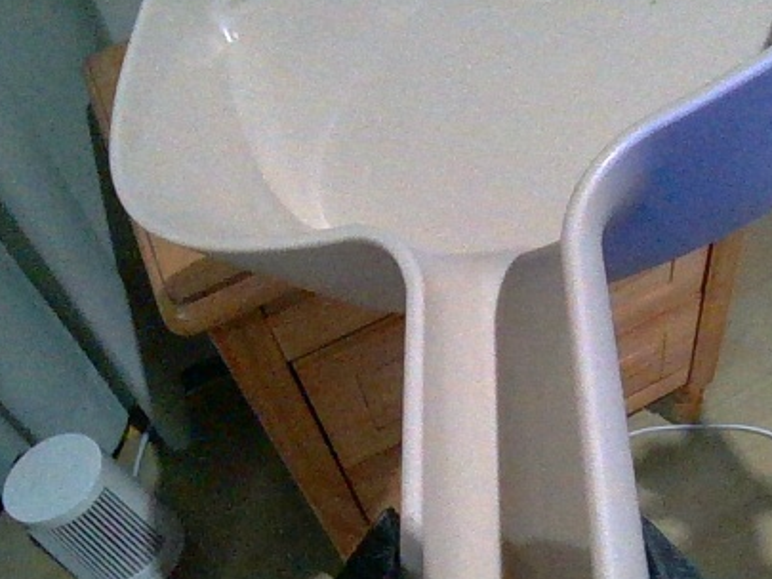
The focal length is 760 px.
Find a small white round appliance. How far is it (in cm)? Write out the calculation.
Pixel: (90, 513)
Endpoints: (55, 559), (131, 477)
Apparent span = √((131 − 55)² + (559 − 477)²) = 112 px
Actual span ≈ 11.4 cm
Depth = focal length × actual span / apparent span = 760 × 11.4 / 112 = 77.4 cm
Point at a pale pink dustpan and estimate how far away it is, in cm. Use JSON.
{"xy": [464, 80], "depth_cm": 22.5}
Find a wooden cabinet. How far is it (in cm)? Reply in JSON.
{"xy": [313, 385], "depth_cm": 55.7}
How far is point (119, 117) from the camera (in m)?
0.202
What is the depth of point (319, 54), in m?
0.256
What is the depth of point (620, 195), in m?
0.108
